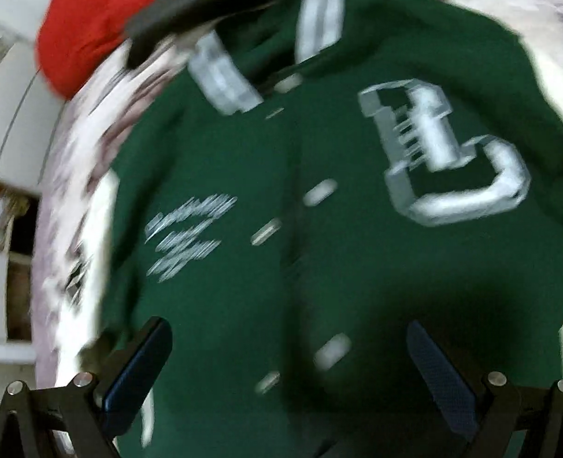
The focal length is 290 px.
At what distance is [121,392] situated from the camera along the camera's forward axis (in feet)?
0.222

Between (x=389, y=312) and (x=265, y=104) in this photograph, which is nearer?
(x=389, y=312)

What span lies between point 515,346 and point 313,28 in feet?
1.042

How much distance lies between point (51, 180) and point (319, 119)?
88.4 centimetres

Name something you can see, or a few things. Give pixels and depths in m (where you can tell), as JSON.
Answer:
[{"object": "red garment", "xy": [101, 8]}, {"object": "green varsity jacket", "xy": [333, 216], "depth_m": 0.206}]

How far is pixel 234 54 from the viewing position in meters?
0.266

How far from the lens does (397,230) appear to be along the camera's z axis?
7.18 inches

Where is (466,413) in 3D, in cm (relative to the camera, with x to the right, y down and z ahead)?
(5.4, 5.4, 5.7)

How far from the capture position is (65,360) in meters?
0.399

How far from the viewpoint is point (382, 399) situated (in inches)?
5.87

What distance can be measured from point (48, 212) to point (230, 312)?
29.67 inches

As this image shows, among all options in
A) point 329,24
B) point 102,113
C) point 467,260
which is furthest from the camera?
point 102,113

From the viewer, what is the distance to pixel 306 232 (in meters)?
0.211

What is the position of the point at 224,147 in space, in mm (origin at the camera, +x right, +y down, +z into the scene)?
(-58, -82, 276)

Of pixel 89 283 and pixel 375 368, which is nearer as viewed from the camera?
pixel 375 368

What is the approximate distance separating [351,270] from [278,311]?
61mm

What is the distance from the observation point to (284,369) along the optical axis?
0.616 feet

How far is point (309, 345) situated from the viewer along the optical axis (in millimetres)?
184
